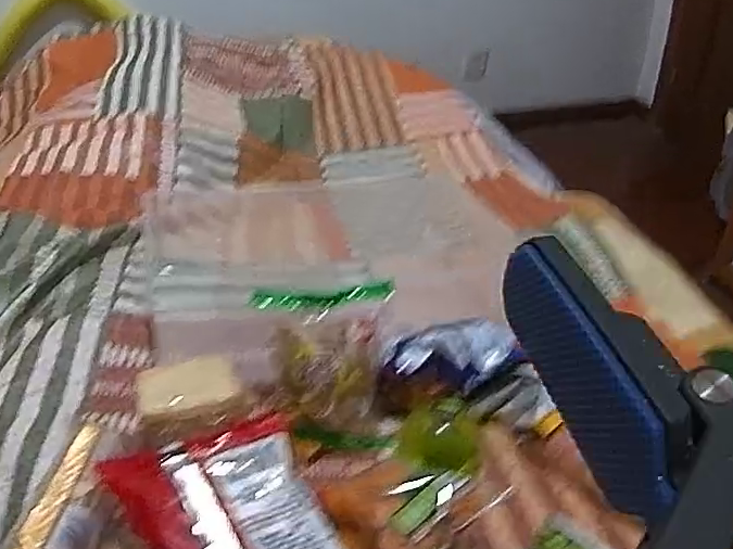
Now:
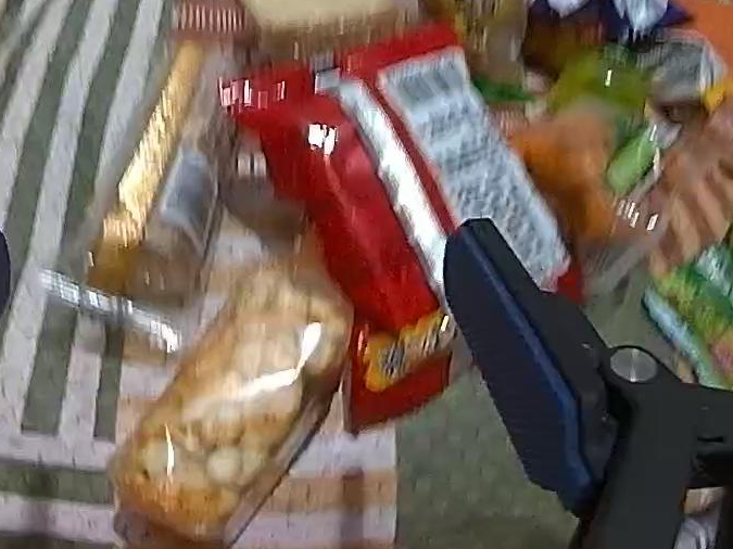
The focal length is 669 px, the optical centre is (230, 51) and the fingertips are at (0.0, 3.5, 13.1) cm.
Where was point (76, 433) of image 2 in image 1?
out of view
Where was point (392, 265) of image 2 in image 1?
out of view
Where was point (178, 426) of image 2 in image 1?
out of view
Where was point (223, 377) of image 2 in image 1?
out of view
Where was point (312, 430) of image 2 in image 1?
out of view
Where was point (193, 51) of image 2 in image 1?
[92, 428]
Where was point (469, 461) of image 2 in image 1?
out of view
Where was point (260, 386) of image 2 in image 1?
out of view
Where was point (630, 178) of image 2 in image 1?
[416, 521]
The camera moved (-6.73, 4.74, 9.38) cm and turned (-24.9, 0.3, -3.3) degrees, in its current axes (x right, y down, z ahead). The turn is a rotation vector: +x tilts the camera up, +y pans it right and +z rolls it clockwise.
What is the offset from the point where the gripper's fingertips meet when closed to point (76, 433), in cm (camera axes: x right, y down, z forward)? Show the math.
Match in image 1: out of view, so can't triangulate
Estimated depth ~ 17.8 cm
Right of the camera ~ -4.7 cm
Down from the camera ~ 11.8 cm
Offset = (right, down, depth) - fingertips = (-4.7, 11.8, 17.8) - (0.0, 3.5, 13.1) = (-4.7, 8.3, 4.7) cm
Is that point where the fingertips would close? no
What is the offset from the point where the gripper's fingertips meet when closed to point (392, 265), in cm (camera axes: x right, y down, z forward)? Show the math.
Match in image 1: out of view, so can't triangulate
Estimated depth ~ 18.3 cm
Right of the camera ~ 4.7 cm
Down from the camera ~ 6.2 cm
Offset = (right, down, depth) - fingertips = (4.7, 6.2, 18.3) - (0.0, 3.5, 13.1) = (4.7, 2.7, 5.2) cm
Is that point where the fingertips would close? no
